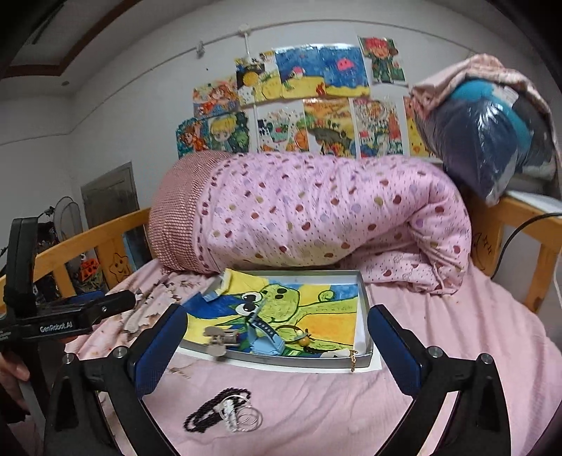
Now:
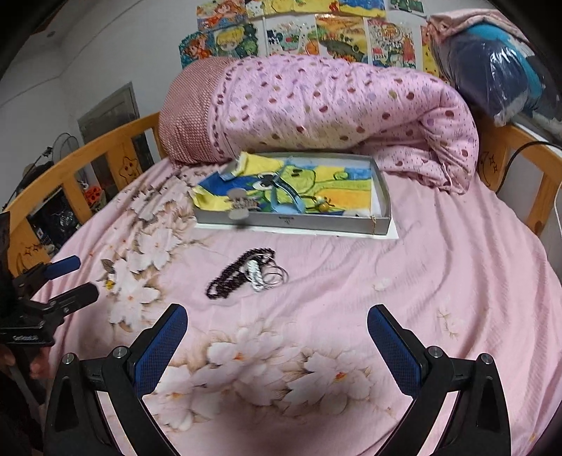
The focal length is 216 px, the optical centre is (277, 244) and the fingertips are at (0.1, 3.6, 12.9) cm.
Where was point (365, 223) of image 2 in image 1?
[344, 362]
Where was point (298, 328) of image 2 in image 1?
out of view
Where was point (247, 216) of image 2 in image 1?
[224, 354]
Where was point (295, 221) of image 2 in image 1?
[273, 361]
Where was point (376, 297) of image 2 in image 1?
[348, 440]
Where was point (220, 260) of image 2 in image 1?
[198, 395]
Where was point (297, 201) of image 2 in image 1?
[274, 340]
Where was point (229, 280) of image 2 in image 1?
[205, 418]
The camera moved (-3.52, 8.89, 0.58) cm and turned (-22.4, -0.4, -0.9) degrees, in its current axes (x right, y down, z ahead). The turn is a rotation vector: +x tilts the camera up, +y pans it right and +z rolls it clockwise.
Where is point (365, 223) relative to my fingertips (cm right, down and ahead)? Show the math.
In image 1: (344, 362)
Lens distortion: too large to triangulate
Depth ~ 30.5 cm
Right of the camera ~ 13.3 cm
Down from the camera ~ -3.2 cm
Offset = (right, down, depth) - fingertips = (13.3, -3.2, 30.5) - (0.1, 3.6, 12.9) = (13.2, -6.8, 17.6) cm
Between the fingers? no
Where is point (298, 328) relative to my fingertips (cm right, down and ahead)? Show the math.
In image 1: out of view, so can't triangulate
Depth ~ 21.9 cm
Right of the camera ~ 2.2 cm
Down from the camera ~ 9.1 cm
Offset = (right, down, depth) - fingertips = (2.2, 9.1, 21.9) - (0.1, 3.6, 12.9) = (2.1, 5.5, 9.0) cm
Between the fingers? no
